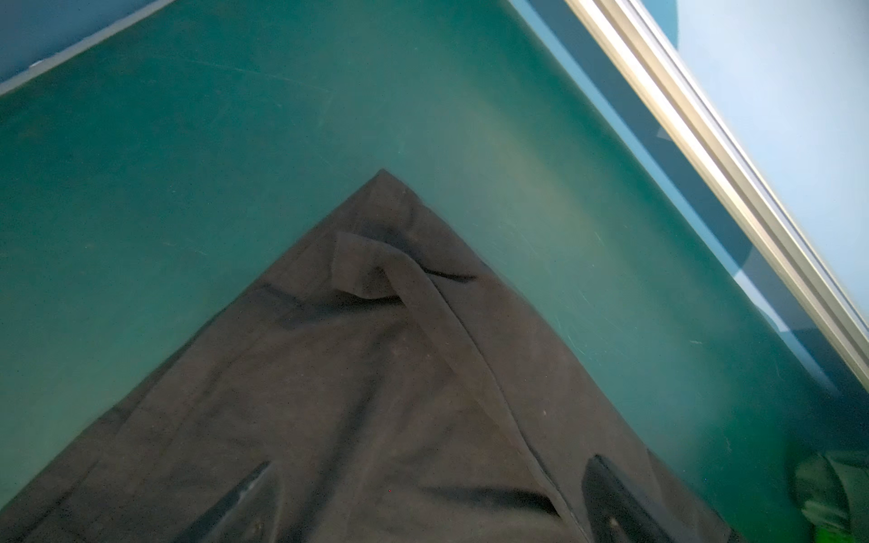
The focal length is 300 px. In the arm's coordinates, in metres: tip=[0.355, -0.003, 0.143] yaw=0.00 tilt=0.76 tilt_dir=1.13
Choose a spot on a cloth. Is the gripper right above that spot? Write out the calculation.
Cloth: pixel (378, 372)
Spot straight below the gripper: (355, 399)
Offset right in the image ≈ 0.016 m
Offset up in the image ≈ 0.017 m
Image right, in the arm's axes = (cos(yaw), sin(yaw)) = (cos(0.00), sin(0.00)) = (1.000, 0.000)
Image up, in the arm's axes = (-sin(yaw), cos(yaw)) = (0.000, 1.000)
Move = offset right × image right + offset up × image up = 0.016 × (1.000, 0.000) + 0.017 × (0.000, 1.000) = (0.016, 0.017) m
New position = tip + move = (0.355, -0.003) + (0.016, 0.017) = (0.371, 0.014) m
Length of the move = √(0.016² + 0.017²) = 0.023 m
Lined up (within 0.02 m)? 0.023 ≥ 0.02, so no
